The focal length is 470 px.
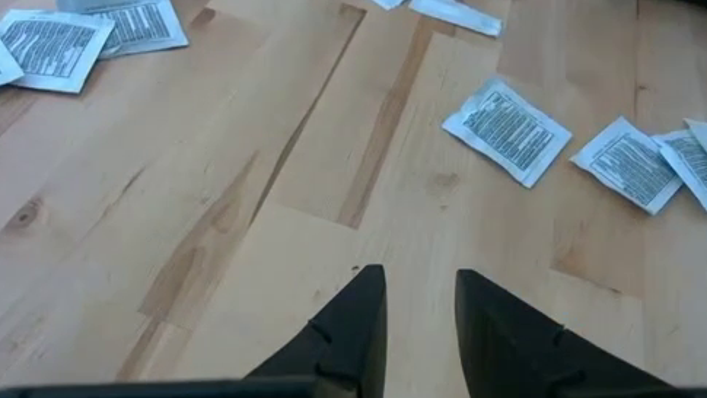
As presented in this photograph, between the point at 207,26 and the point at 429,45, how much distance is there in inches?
5.02

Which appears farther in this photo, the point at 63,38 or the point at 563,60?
the point at 563,60

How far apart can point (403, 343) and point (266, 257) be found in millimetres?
65

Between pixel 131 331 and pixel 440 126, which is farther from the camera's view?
pixel 440 126

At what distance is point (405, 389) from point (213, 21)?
0.726ft

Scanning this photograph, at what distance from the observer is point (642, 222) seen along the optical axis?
225mm

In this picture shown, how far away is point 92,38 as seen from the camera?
24.6cm

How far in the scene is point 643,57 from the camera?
0.30 meters

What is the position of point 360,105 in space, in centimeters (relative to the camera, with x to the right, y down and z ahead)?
(0.4, -4.9, 24.9)

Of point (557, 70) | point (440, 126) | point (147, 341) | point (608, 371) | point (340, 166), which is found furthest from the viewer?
point (557, 70)

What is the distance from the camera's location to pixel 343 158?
228 mm

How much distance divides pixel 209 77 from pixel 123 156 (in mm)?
61

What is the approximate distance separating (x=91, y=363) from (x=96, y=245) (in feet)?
0.15

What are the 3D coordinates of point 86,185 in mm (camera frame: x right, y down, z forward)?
(-112, -5, 205)

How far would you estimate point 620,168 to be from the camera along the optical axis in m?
0.24

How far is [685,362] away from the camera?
18.6cm

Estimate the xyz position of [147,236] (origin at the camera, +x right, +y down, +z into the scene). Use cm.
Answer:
(-8.2, 1.5, 19.4)

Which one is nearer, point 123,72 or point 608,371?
point 608,371

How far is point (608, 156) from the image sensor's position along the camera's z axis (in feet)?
0.80

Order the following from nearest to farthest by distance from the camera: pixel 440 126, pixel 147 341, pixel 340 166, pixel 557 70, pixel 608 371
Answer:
pixel 608 371
pixel 147 341
pixel 340 166
pixel 440 126
pixel 557 70

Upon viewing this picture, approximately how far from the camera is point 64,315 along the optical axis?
0.17 m

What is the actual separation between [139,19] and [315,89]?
104 mm

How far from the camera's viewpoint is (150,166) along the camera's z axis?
21.4 cm
